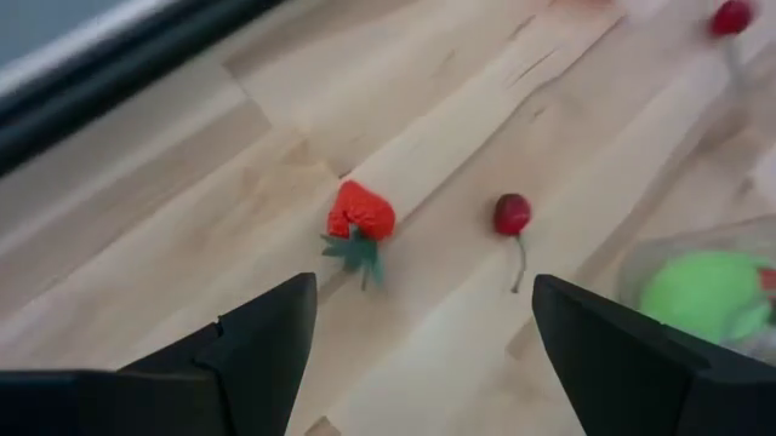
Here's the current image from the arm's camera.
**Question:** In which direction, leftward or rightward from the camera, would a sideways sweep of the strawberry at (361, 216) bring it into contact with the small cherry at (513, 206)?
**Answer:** rightward

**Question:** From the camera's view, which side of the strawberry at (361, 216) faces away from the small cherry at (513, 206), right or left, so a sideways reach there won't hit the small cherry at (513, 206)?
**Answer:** left

